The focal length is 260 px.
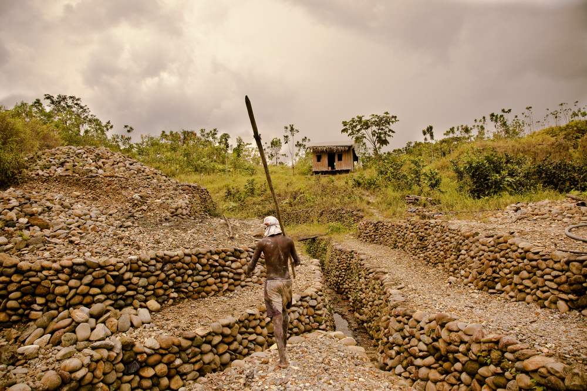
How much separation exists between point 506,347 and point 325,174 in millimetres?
21972

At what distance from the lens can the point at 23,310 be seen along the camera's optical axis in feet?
13.1

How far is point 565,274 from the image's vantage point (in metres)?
4.34

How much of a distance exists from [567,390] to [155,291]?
609cm

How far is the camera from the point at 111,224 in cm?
675

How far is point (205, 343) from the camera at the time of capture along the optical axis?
446cm

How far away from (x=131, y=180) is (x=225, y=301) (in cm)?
624

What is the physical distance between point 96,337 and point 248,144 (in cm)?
2295

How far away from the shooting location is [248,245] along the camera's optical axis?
24.8ft

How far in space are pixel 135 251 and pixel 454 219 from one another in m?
10.0

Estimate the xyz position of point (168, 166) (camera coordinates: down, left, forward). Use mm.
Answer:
(-1745, 7415, 15625)

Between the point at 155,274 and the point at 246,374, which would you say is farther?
the point at 155,274

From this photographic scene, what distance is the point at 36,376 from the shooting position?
10.3 feet

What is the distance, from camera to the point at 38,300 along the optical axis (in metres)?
4.08

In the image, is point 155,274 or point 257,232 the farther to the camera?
point 257,232

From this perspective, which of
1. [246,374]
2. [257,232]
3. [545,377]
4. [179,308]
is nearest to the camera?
[545,377]

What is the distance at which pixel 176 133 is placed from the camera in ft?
69.3

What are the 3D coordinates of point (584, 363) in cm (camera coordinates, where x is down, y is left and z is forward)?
(187, -325, 293)

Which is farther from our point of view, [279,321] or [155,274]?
[155,274]

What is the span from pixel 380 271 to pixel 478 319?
11.8 ft

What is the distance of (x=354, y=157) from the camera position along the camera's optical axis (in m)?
26.6

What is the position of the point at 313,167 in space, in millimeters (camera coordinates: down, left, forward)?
(-2700, -1884, 25188)

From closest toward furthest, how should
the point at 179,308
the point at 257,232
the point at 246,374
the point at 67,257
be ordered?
the point at 246,374
the point at 67,257
the point at 179,308
the point at 257,232
